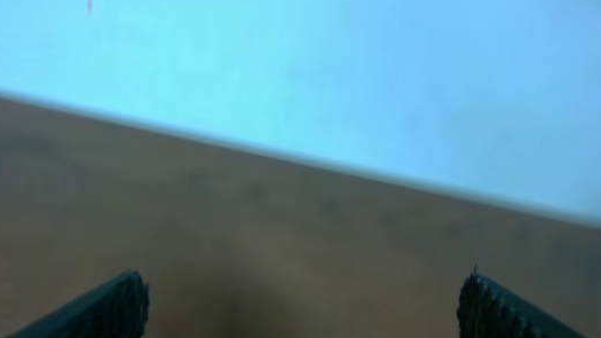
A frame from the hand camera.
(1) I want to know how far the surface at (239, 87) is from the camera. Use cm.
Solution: Around 55.4 cm
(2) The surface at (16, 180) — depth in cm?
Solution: Around 45.1 cm
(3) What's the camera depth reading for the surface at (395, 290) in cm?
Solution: Around 46.1 cm
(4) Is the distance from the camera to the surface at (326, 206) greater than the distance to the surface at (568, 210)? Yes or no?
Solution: No
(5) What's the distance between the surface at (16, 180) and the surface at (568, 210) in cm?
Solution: Around 89.1 cm
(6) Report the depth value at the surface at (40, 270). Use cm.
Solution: Around 37.4 cm
